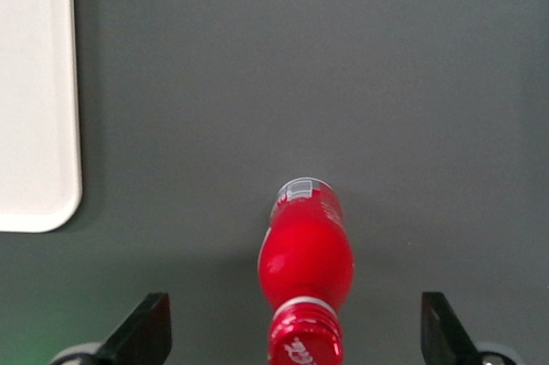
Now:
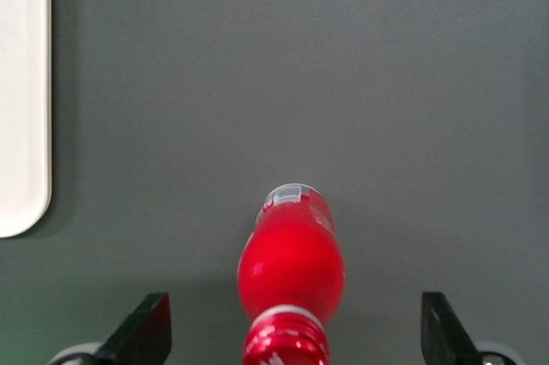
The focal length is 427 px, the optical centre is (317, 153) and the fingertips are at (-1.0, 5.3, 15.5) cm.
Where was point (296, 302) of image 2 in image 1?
[312, 293]
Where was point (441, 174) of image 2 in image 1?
[442, 166]
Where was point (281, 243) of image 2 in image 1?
[296, 238]
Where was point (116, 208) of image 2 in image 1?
[141, 203]
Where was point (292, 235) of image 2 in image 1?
[305, 230]
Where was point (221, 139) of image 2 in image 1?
[236, 137]
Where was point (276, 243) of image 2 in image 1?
[292, 238]
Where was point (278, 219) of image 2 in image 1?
[293, 215]
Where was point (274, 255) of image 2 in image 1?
[290, 249]
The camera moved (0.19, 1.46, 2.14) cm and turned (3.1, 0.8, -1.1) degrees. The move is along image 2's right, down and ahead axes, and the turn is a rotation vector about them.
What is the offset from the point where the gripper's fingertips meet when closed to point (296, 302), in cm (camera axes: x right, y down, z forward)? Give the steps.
Match in image 1: (312, 293)
Lens distortion: small
Without the rotation = (312, 293) rotated by (-3.1, -0.8, 1.1) degrees = (303, 319)
Parallax in y = 319 - 302 = 17 px
Pixels from centre = 319 - 153 = 166 px
Depth = (focal length * move down - pixels from centre * move ahead) / parallax = (427 * 1.46 - 166 * 2.14) / 17 = (623.42 - 355.24) / 17 = 268.18 / 17 = 15.8 cm
Right of the camera = (x - centre x) * depth / focal length = (296 - 317) * 15.8 / 427 = -0.8 cm
Down from the camera = (y - centre y) * depth / focal length = (302 - 153) * 15.8 / 427 = 5.5 cm
From the fingertips = (right, down, depth) - fingertips = (-0.8, 5.5, 15.8) - (-1.0, 5.3, 15.5) = (0.2, 0.2, 0.3) cm
Would closing now pinch that exact spot? yes
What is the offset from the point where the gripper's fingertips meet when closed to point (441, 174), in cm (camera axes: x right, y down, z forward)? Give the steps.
Match in image 1: (442, 166)
Lens distortion: small
Without the rotation = (442, 166) rotated by (-3.1, -0.8, 1.1) degrees = (435, 191)
Parallax in y = 191 - 174 = 17 px
Pixels from centre = 191 - 153 = 38 px
Depth = (focal length * move down - pixels from centre * move ahead) / parallax = (427 * 1.46 - 38 * 2.14) / 17 = (623.42 - 81.32) / 17 = 542.1 / 17 = 31.9 cm
Right of the camera = (x - centre x) * depth / focal length = (441 - 317) * 31.9 / 427 = 9.3 cm
Down from the camera = (y - centre y) * depth / focal length = (174 - 153) * 31.9 / 427 = 1.6 cm
From the fingertips = (right, down, depth) - fingertips = (9.3, 1.6, 31.9) - (-1.0, 5.3, 15.5) = (10.3, -3.7, 16.4) cm
Would closing now pinch that exact spot? no
